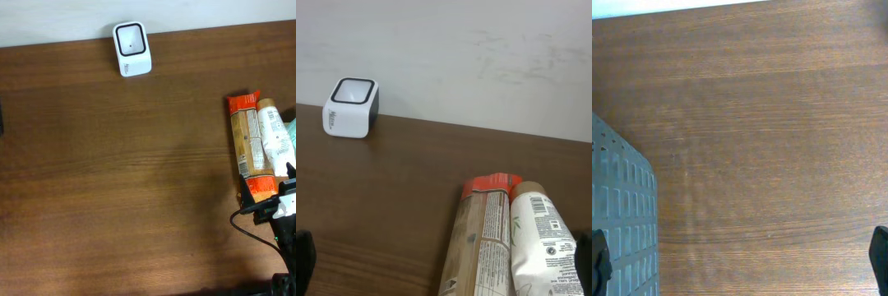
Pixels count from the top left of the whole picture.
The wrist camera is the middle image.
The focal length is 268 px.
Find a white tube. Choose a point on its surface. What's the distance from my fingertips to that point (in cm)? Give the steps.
Where the fingertips would meet: at (443, 244), depth ~ 9.5 cm
White tube: at (542, 242), depth ~ 23.7 cm
Ahead = object depth - fingertip depth = 23.7 - 9.5 = 14.2 cm
Right of the fingertips ~ 8.8 cm
Down from the fingertips ~ 5.0 cm
Total distance = sqrt(ahead**2 + right**2 + down**2) = sqrt(14.2**2 + 8.8**2 + 5.0**2) = 17.4 cm
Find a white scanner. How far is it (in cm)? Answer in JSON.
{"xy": [352, 107], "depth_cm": 51.5}
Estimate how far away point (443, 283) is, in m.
0.243
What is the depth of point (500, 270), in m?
0.232
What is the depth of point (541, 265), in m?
0.220
